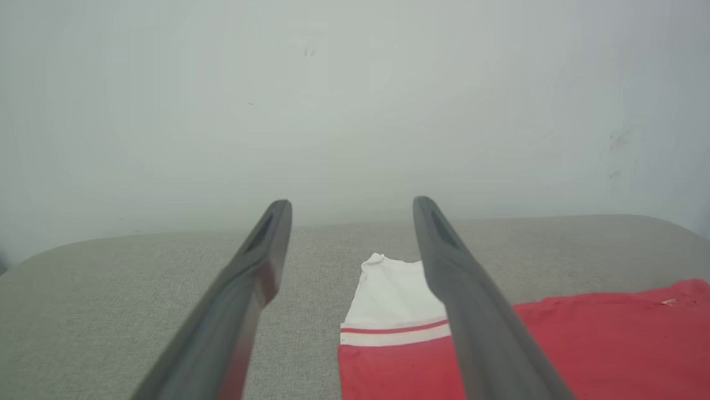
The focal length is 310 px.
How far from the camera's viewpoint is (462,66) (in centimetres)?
57.4

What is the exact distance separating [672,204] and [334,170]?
969mm

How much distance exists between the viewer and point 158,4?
476 mm

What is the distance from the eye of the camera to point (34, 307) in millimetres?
328

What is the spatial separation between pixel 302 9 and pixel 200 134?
290 mm

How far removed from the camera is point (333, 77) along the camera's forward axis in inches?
21.88

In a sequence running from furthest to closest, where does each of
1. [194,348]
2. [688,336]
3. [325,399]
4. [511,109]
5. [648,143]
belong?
[648,143] > [511,109] > [688,336] > [325,399] > [194,348]

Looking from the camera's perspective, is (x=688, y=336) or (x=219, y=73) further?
(x=219, y=73)

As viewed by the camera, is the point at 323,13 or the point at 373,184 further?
the point at 373,184

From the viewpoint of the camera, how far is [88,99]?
0.53m

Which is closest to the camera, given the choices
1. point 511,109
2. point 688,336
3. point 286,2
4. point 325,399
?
point 325,399

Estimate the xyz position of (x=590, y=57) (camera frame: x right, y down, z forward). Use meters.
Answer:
(0.496, -0.299, 0.599)

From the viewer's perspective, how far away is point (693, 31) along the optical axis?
0.60 meters

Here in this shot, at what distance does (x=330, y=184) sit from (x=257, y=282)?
0.57 meters

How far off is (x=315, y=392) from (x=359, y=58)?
0.51 m

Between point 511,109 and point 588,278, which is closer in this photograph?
point 588,278

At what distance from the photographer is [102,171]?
587 millimetres

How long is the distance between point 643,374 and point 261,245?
1.184ft

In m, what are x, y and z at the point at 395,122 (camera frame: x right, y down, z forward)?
(0.081, -0.156, 0.606)

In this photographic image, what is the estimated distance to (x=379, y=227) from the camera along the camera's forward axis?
493 mm

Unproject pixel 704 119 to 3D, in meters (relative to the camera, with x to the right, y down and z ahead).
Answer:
(0.892, -0.204, 0.697)

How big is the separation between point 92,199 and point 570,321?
80.5 centimetres

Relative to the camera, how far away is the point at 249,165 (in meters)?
0.61
